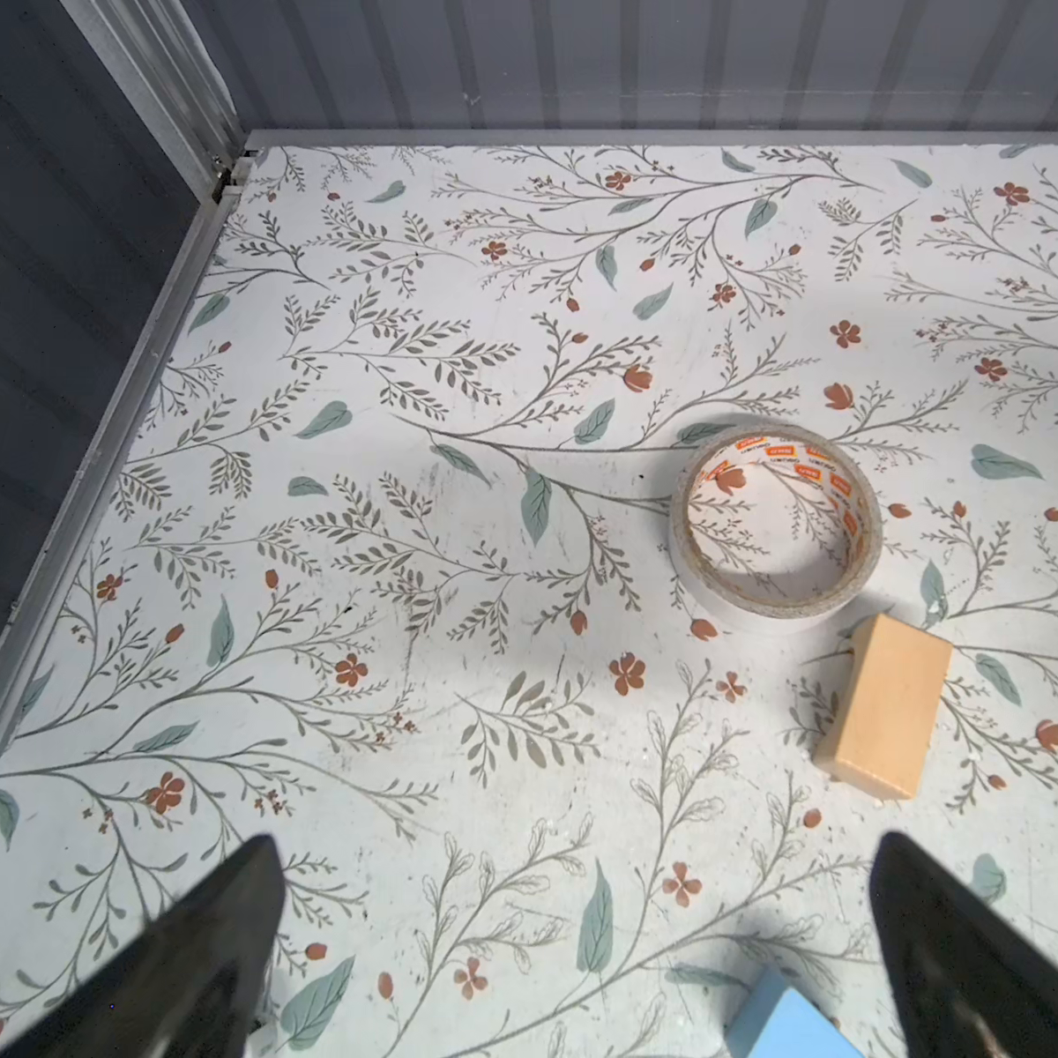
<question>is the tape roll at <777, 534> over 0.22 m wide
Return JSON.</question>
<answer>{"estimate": false}</answer>
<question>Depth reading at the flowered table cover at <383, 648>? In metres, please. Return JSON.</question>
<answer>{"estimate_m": 0.280}</answer>
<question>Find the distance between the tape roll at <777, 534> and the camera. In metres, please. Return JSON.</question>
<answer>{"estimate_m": 0.287}</answer>
